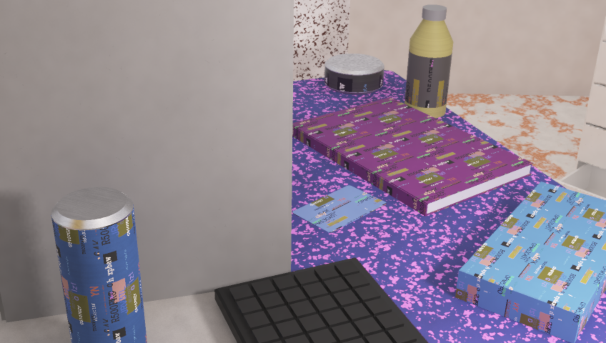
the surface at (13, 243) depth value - 564mm
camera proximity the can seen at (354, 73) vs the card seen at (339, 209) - the card
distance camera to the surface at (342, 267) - 639mm
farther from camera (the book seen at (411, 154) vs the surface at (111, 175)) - the book seen at (411, 154)
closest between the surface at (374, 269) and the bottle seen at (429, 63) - the surface at (374, 269)
